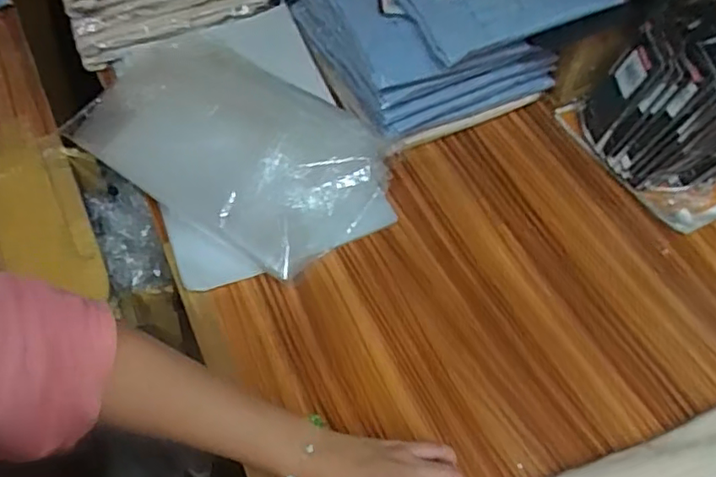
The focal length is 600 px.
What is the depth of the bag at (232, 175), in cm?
63.5
